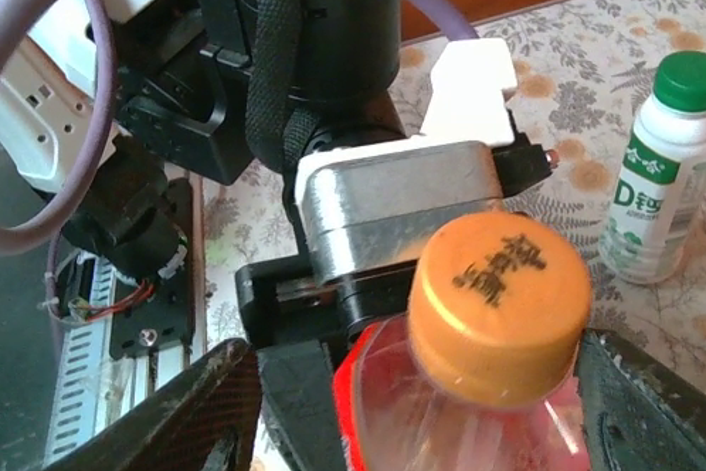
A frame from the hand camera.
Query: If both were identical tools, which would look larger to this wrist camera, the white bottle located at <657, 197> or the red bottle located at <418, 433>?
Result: the red bottle
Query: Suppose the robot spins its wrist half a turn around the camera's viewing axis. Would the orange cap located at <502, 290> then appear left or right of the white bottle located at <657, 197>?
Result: right
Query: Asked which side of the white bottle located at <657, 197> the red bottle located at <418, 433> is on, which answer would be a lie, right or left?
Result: right
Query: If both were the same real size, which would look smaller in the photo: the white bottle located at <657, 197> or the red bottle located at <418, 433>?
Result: the white bottle
